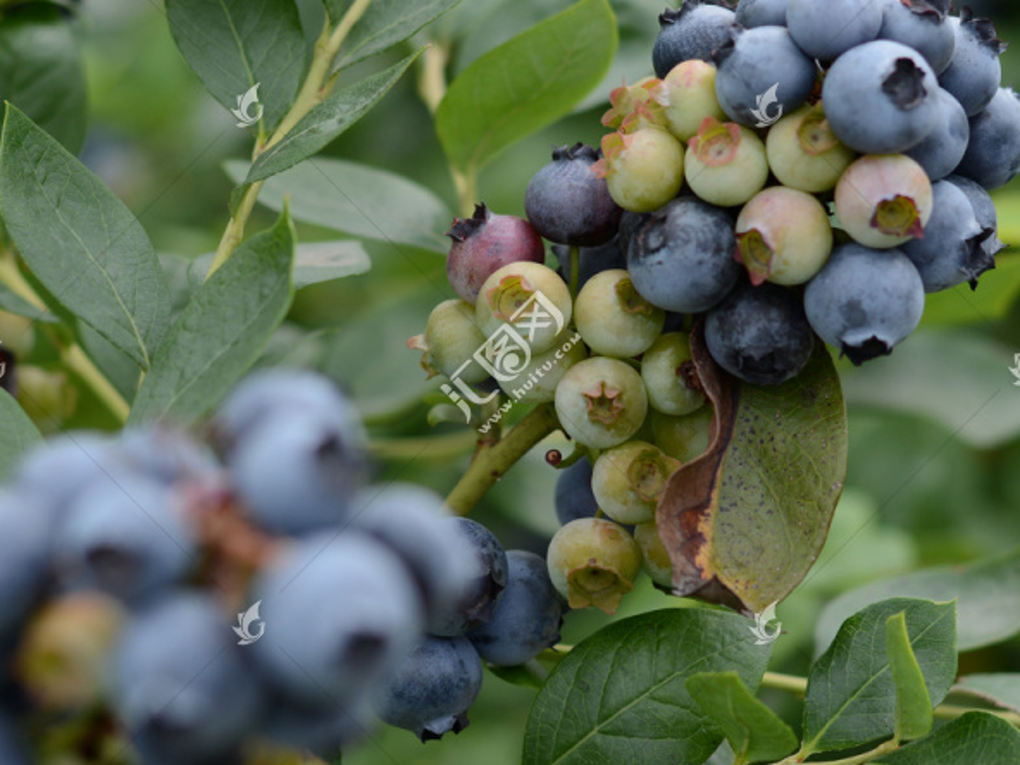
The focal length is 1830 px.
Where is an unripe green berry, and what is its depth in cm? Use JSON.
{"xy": [883, 200], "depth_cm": 21.6}
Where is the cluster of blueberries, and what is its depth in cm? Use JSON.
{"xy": [173, 619], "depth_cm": 15.8}
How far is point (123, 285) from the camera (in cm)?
22.7
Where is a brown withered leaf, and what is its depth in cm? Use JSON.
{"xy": [755, 485], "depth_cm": 22.8}
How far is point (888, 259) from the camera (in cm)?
22.2
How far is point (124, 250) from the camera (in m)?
0.227
